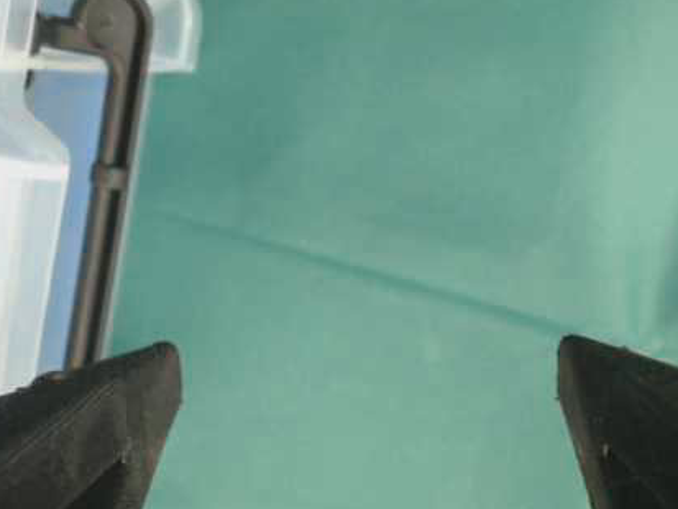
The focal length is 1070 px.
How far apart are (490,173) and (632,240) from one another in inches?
2.11

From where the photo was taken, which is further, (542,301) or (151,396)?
(542,301)

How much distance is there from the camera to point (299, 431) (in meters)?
0.38

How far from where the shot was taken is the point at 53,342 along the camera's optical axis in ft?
0.90

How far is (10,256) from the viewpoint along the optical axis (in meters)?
0.22

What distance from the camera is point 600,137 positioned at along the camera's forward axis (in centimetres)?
35.8

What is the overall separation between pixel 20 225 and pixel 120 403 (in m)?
0.09

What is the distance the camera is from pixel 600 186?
360 mm

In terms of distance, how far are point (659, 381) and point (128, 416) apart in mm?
67

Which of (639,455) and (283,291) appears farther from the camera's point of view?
(283,291)

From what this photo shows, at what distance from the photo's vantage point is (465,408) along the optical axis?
0.38 metres

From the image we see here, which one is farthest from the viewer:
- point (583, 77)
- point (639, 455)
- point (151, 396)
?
point (583, 77)

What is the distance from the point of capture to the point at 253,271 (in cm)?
37.8

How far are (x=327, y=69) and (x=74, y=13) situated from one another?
0.392 feet

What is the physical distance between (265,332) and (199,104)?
0.08 meters

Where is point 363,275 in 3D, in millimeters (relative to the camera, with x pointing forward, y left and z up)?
(374, -9, -7)

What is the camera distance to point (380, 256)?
372 mm

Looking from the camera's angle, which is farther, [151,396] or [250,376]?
[250,376]

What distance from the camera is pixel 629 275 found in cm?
36.2

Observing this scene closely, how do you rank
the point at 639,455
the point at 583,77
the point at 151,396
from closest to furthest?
1. the point at 639,455
2. the point at 151,396
3. the point at 583,77

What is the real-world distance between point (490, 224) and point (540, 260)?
2.1 cm

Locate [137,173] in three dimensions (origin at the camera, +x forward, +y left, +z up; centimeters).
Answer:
(37.9, 7.1, 2.8)

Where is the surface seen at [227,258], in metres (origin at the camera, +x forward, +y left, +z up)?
(0.379, 0.039, -0.002)
